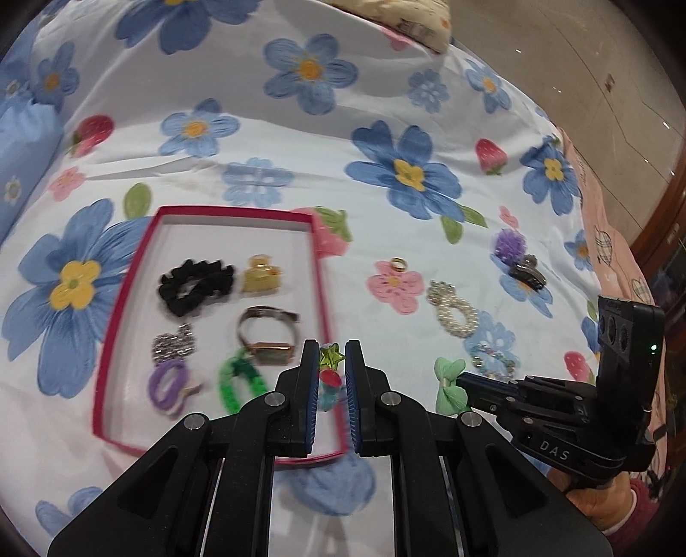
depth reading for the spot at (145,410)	17 cm
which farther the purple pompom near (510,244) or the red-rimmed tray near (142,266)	the purple pompom
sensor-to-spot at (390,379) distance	24 cm
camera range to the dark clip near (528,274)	41 cm
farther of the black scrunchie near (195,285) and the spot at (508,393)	the black scrunchie near (195,285)
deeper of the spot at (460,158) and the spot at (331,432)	the spot at (460,158)
